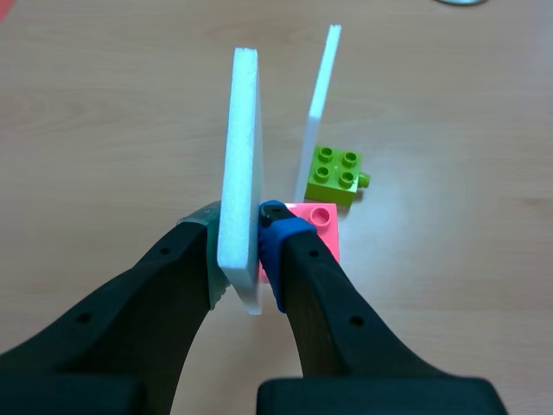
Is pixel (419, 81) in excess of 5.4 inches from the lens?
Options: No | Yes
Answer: Yes
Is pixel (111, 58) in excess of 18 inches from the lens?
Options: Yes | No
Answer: No
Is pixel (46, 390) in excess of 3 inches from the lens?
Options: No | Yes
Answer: No
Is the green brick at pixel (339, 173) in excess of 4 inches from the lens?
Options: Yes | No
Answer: Yes
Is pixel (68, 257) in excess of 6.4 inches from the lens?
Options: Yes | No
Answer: Yes
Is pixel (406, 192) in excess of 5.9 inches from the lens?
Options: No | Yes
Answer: Yes
